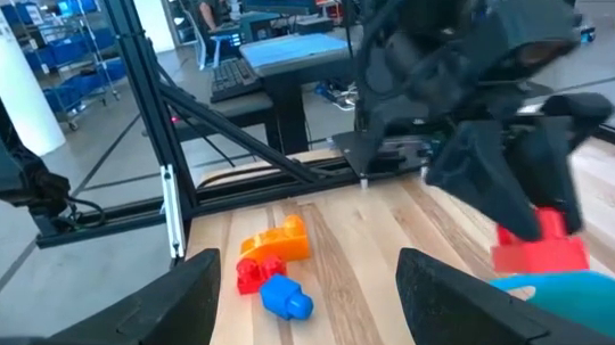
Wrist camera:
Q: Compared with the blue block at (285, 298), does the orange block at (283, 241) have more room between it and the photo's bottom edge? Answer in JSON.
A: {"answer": "yes"}
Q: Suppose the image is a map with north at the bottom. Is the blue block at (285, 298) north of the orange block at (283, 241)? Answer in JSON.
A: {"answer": "yes"}
